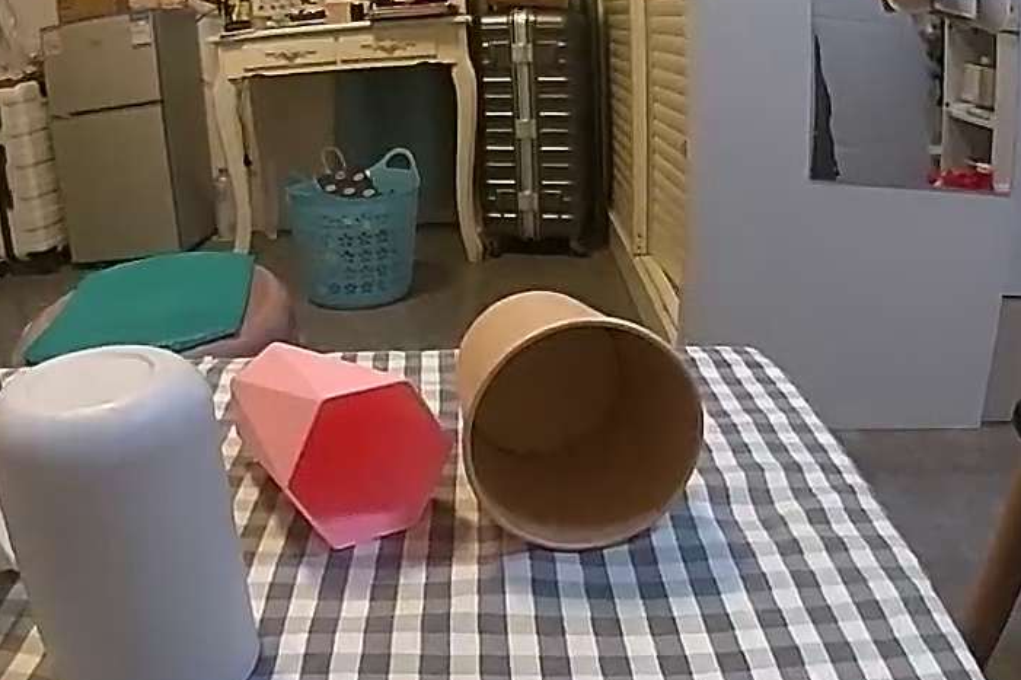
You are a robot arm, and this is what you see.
Question: How far from the pink faceted cup located at (340, 450) is the brown paper cup located at (580, 421) (inches)? Use a full sentence.
Answer: Measured in 3D, the distance from the brown paper cup located at (580, 421) to the pink faceted cup located at (340, 450) is 4.5 in.

Question: For my lab report, what is the width of the pink faceted cup located at (340, 450) (inches)? Use a full sentence.
Answer: In reality, the pink faceted cup located at (340, 450) is 2.4 in wide.

Question: Please, the length of the pink faceted cup located at (340, 450) (inches)? Use a full sentence.
Answer: The real-world length of the pink faceted cup located at (340, 450) comes to approximately 3.8 in.

Question: Which of the pink faceted cup located at (340, 450) and the brown paper cup located at (580, 421) is the camera farther from? Use a full sentence.
Answer: Seen from the camera, of the pink faceted cup located at (340, 450) and the brown paper cup located at (580, 421) the further one is the brown paper cup.

